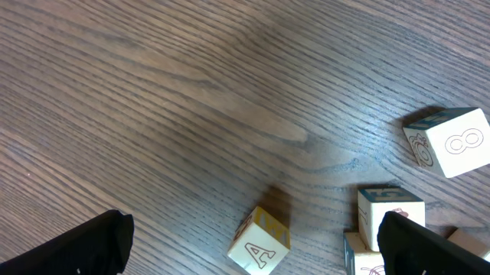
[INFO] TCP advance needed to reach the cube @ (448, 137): 53 millimetres.
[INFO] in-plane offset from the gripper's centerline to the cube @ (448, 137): Right by 113 millimetres, then up by 12 millimetres.
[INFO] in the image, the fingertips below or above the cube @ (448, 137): Below.
